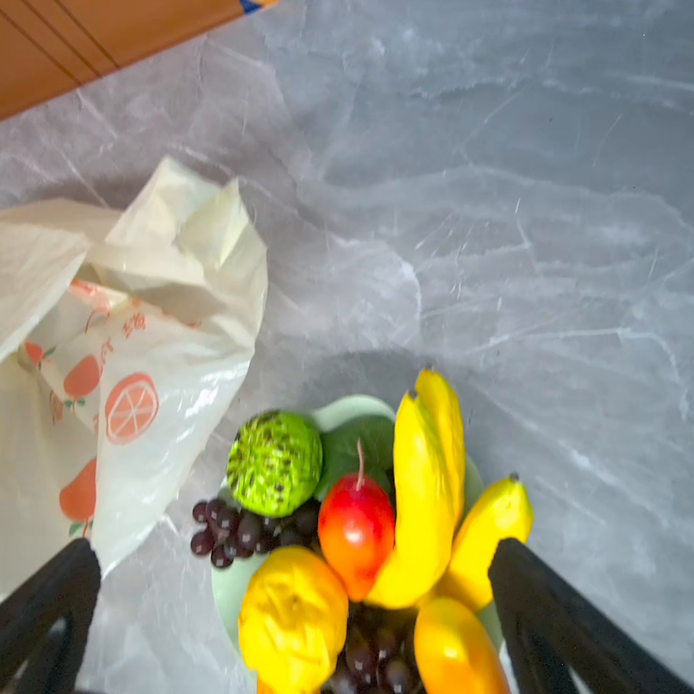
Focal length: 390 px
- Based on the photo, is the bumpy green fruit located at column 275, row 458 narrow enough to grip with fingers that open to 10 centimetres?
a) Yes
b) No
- a)
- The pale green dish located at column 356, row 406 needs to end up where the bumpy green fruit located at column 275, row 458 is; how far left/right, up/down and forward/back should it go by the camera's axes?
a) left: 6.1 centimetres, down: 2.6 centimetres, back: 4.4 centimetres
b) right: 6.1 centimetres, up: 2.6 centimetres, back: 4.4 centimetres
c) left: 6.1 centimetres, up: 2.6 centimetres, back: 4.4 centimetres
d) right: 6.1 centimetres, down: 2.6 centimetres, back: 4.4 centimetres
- a)
